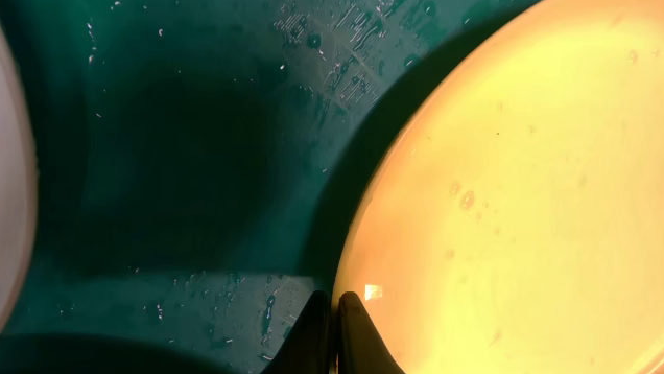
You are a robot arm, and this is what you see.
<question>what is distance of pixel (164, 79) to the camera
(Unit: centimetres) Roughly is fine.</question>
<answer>8</answer>
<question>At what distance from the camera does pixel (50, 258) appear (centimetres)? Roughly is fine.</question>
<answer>9</answer>
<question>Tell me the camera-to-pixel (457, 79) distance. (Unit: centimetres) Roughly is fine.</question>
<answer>10</answer>
